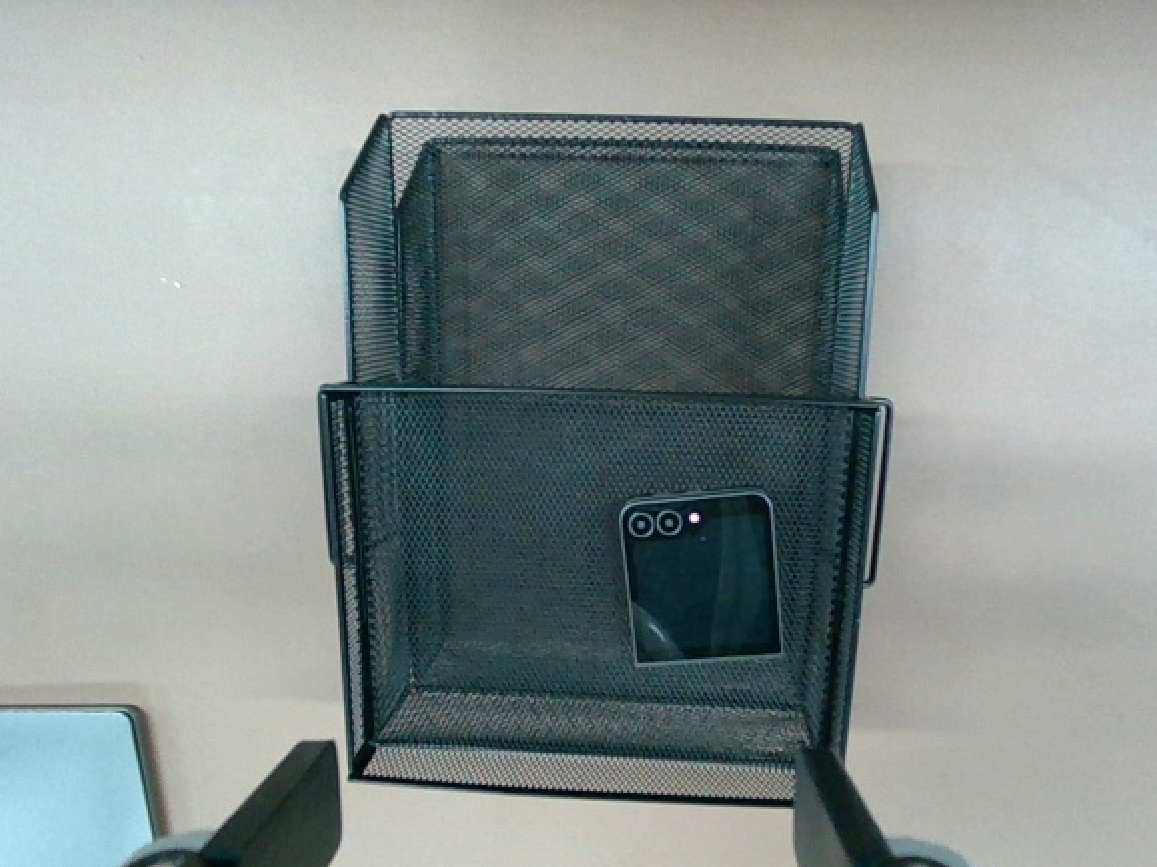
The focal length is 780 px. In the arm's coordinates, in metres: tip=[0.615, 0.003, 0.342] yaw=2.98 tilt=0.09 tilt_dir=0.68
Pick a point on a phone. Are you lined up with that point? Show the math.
Phone: at (697, 549)
Going straight down, the gripper lands at: (629, 511)
Offset right in the image ≈ 0.035 m
Offset up in the image ≈ -0.023 m
Image right, in the arm's axes = (cos(yaw), sin(yaw)) = (cos(2.98), sin(2.98)) = (-0.987, 0.161)
Image up, in the arm's axes = (-sin(yaw), cos(yaw)) = (-0.161, -0.987)
Move = offset right * image right + offset up * image up = 0.035 * (-0.987, 0.161) + (-0.023) * (-0.161, -0.987) = (-0.031, 0.028) m
Target = tip + move = (0.615, 0.003) + (-0.031, 0.028) = (0.584, 0.031) m
Distance to move = sqrt((-0.031)^2 + 0.028^2) = 0.042 m
Lined up (within 0.02 m)? 0.042 >= 0.02, so no
